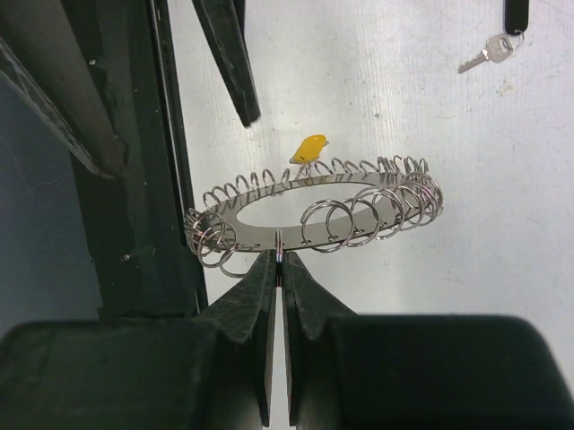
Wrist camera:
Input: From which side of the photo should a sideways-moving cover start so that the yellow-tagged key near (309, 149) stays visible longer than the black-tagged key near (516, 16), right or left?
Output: right
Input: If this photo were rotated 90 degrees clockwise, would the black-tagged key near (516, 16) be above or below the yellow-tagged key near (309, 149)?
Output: below
